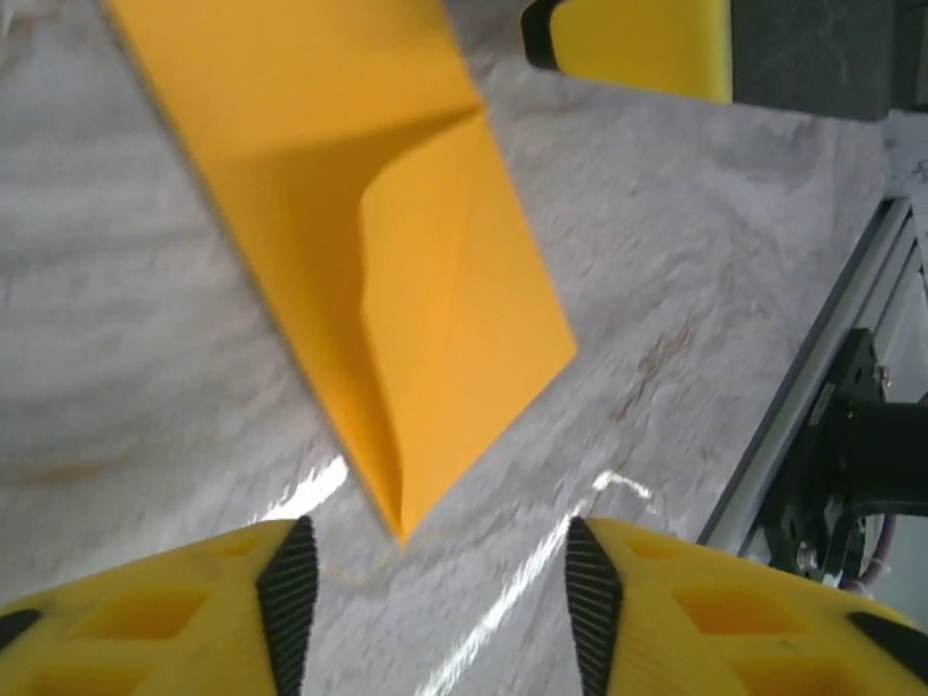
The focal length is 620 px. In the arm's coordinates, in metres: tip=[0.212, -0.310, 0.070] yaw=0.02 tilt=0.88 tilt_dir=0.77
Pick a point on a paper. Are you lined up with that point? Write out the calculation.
Paper: at (379, 225)
Spot straight below the gripper: (264, 498)
Error right in the image ≈ 0.029 m
Error up in the image ≈ 0.067 m
Image right, in the arm's axes = (cos(yaw), sin(yaw)) = (cos(0.02), sin(0.02)) = (1.000, 0.020)
Image up, in the arm's axes = (-sin(yaw), cos(yaw)) = (-0.020, 1.000)
Move = error right × image right + error up × image up = 0.029 × (1.000, 0.020) + 0.067 × (-0.020, 1.000) = (0.028, 0.068) m
Goal = tip + move = (0.212, -0.310) + (0.028, 0.068) = (0.240, -0.242) m
Distance to move = √(0.028² + 0.068²) = 0.074 m
Lined up (within 0.02 m)? 0.074 ≥ 0.02, so no
